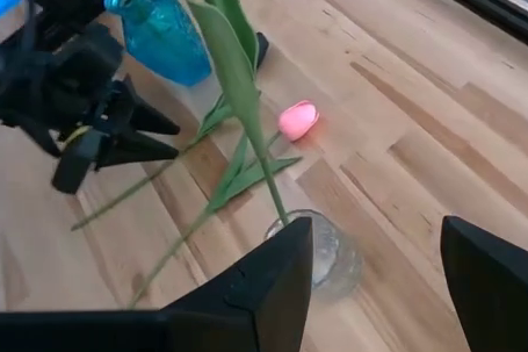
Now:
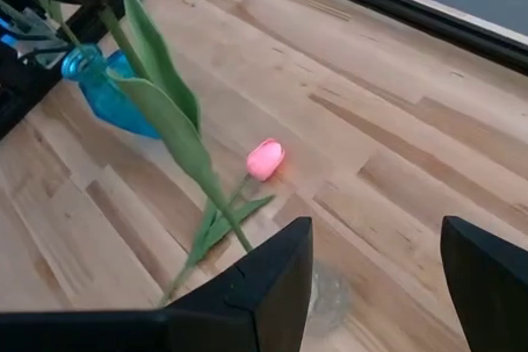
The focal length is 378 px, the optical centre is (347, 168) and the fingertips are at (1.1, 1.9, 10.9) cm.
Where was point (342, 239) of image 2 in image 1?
[364, 212]
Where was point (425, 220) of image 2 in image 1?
[449, 205]
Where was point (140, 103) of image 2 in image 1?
[205, 28]
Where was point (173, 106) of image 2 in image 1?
[234, 36]
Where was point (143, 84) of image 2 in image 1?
[212, 9]
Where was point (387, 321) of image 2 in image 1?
[395, 297]
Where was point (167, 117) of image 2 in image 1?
[227, 46]
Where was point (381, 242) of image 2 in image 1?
[401, 220]
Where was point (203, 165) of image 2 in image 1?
[251, 105]
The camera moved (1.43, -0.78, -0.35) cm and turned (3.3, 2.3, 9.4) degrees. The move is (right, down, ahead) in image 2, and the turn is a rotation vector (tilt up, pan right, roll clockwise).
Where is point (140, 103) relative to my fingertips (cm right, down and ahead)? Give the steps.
In image 1: (205, 28)
Lens distortion: small
Corrected for the turn = (205, 28) rotated by (-3.3, -2.3, -9.4) degrees = (171, 76)
Shift in x = 171 − 140 = 31 px
Pixels from centre = 171 − 347 = -176 px
Depth = (focal length × move right − pixels from centre × move ahead) ÷ shift = (378 × 1.43 − (-176) × (-0.35)) ÷ 31 = (540.54 − 61.6) ÷ 31 = 478.94 ÷ 31 = 15.4 cm
Right of the camera = (x − centre x) × depth ÷ focal length = (140 − 347) × 15.4 ÷ 378 = -8.4 cm
Down from the camera = (y − centre y) × depth ÷ focal length = (103 − 168) × 15.4 ÷ 378 = -2.6 cm
Offset = (right, down, depth) − fingertips = (-8.4, -2.6, 15.4) − (1.1, 1.9, 10.9) = (-9.5, -4.5, 4.5) cm
Would closing now pinch that exact spot? no
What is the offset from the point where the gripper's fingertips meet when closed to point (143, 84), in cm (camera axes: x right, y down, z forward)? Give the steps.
In image 1: (212, 9)
Lens distortion: small
Corrected for the turn = (212, 9) rotated by (-3.3, -2.3, -9.4) degrees = (175, 57)
Shift in x = 175 − 143 = 32 px
Pixels from centre = 175 − 347 = -172 px
Depth = (focal length × move right − pixels from centre × move ahead) ÷ shift = (378 × 1.43 − (-172) × (-0.35)) ÷ 32 = (540.54 − 60.2) ÷ 32 = 480.34 ÷ 32 = 15.0 cm
Right of the camera = (x − centre x) × depth ÷ focal length = (143 − 347) × 15.0 ÷ 378 = -8.1 cm
Down from the camera = (y − centre y) × depth ÷ focal length = (84 − 168) × 15.0 ÷ 378 = -3.3 cm
Offset = (right, down, depth) − fingertips = (-8.1, -3.3, 15.0) − (1.1, 1.9, 10.9) = (-9.2, -5.2, 4.1) cm
Would closing now pinch that exact spot? no
